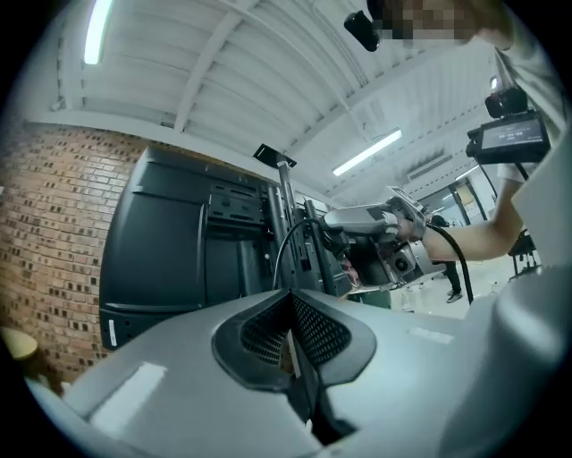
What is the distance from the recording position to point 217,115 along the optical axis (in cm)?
119.0

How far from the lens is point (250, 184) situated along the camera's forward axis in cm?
60.2

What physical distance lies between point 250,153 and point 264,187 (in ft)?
4.907

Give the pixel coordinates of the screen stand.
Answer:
[288, 215]

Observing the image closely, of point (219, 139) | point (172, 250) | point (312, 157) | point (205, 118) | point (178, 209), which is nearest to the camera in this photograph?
point (172, 250)

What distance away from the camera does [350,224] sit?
0.450 ft

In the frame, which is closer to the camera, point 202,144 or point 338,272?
point 338,272

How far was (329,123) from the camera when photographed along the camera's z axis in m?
1.416

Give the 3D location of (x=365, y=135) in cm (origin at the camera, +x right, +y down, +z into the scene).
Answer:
(109.4, -125.7, 152.1)

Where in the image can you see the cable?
(279, 258)

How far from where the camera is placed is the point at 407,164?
7.712 feet

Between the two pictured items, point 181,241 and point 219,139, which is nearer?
point 181,241

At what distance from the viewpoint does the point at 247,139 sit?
1598mm

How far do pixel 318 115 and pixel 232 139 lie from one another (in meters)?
1.155

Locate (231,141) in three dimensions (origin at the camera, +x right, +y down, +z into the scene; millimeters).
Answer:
(-738, -1117, 1556)

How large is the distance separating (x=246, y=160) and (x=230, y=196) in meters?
1.595

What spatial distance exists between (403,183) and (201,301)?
4.276m

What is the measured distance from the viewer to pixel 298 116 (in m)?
1.419

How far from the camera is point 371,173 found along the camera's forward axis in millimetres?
2432
